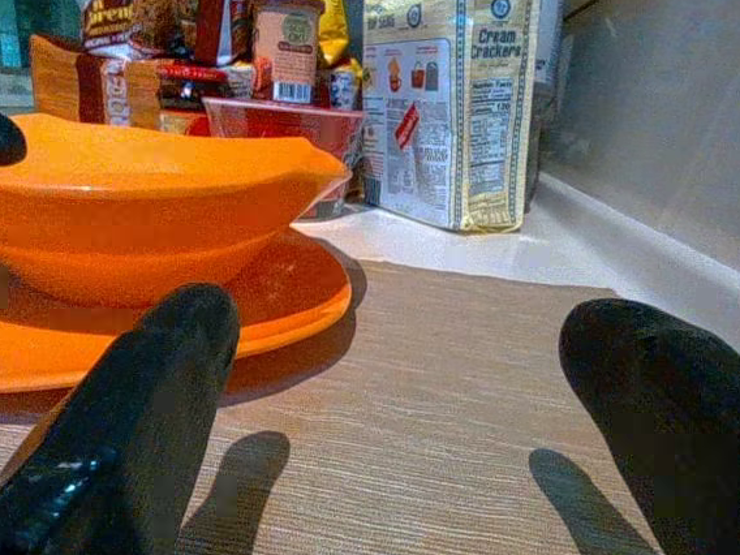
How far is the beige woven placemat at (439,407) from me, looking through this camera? Its depth is about 15.9 cm.
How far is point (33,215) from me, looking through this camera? Its depth is about 14.0 cm.
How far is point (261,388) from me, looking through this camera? Its depth is about 16.0 cm.
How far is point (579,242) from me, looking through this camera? Its depth is about 38.3 cm.
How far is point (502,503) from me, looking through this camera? Its depth is about 12.3 cm.
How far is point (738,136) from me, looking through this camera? Its depth is about 23.9 cm.
